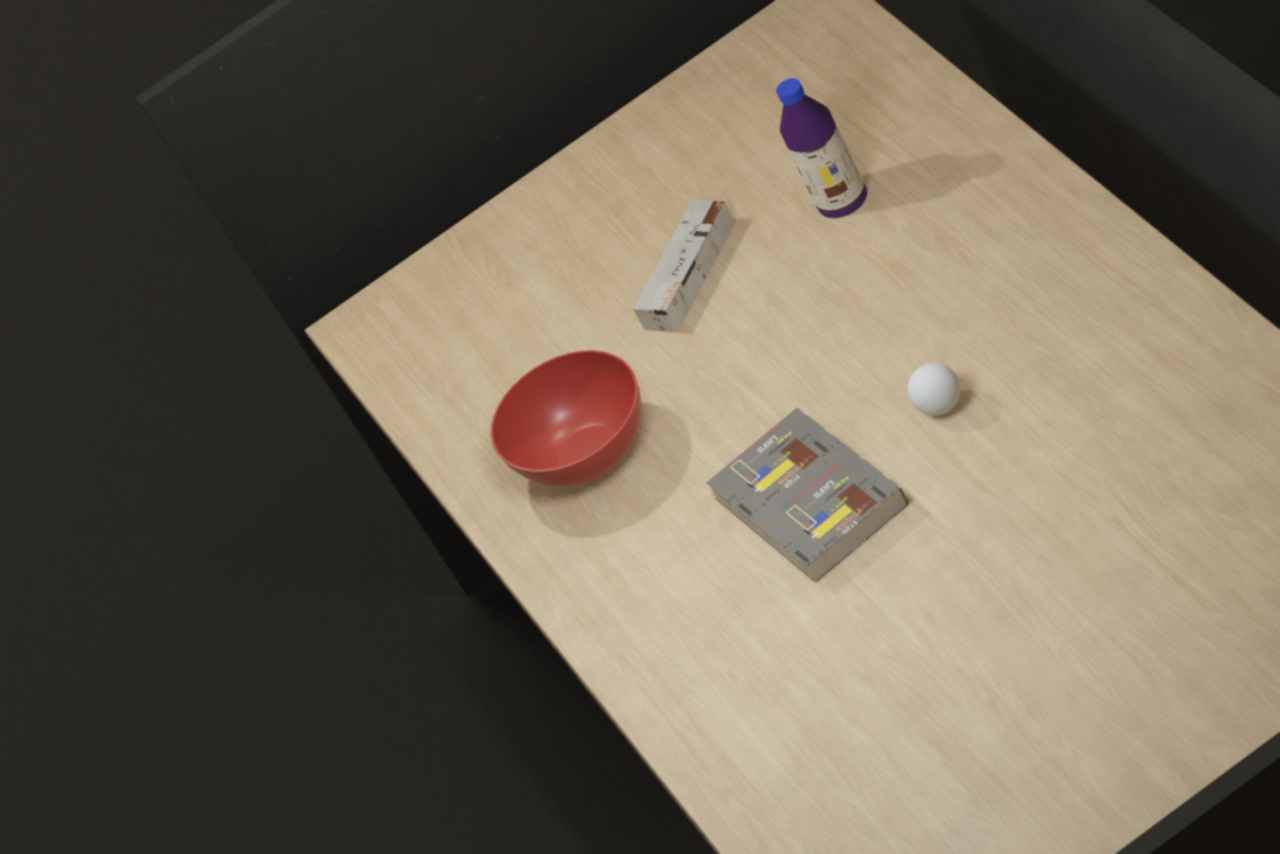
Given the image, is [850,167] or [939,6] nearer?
[850,167]

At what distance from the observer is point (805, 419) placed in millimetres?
3728

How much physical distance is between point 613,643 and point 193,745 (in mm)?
1201

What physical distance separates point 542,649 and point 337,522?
0.47 m

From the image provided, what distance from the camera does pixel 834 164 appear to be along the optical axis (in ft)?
12.84

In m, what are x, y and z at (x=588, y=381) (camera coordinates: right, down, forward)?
(-0.059, -0.052, 3.892)

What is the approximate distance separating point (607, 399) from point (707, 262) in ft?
0.73

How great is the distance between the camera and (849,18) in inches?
165.62

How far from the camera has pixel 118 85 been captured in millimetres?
5827

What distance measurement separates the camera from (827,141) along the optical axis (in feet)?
12.77

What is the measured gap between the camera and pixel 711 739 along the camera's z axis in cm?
351.1

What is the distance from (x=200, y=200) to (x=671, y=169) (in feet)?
5.13

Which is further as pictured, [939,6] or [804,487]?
[939,6]

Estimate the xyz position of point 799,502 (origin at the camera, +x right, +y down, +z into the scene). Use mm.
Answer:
(171, 81, 3647)

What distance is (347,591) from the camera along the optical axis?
4770 mm

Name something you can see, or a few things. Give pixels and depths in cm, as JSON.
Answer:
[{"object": "bowl", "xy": [568, 418], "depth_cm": 390.1}, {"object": "bottle", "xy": [819, 152], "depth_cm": 389.7}]

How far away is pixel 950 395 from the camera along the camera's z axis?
3.66 metres

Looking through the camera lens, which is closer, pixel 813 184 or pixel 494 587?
pixel 813 184
